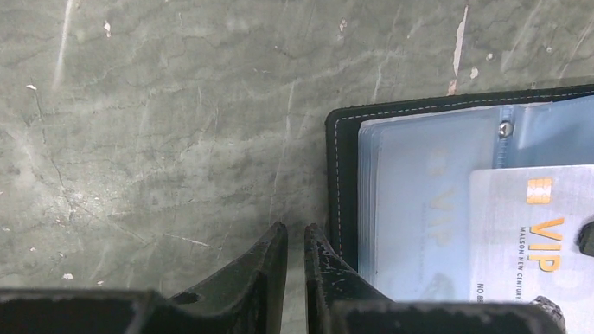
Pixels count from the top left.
If this photo were flipped vertically, would the white credit card near column 533, row 204 appear on the left or right side of the gripper?
A. right
B. left
=> A.
Pushing the white credit card near column 533, row 204 leftward: does that bring it nearer the image centre?
A. yes
B. no
=> A.
